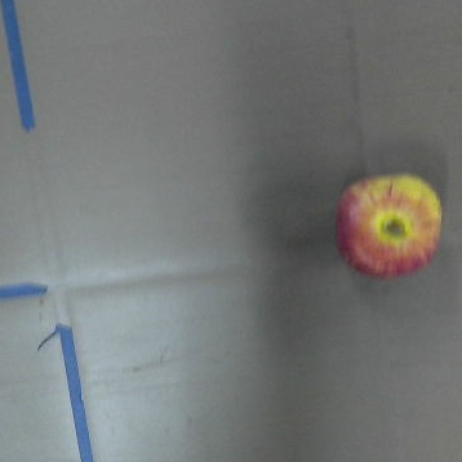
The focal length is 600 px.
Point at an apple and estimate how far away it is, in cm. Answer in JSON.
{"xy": [387, 225], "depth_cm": 36.7}
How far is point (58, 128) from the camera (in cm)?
43.3
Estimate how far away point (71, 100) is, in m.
0.429
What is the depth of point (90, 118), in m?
0.430
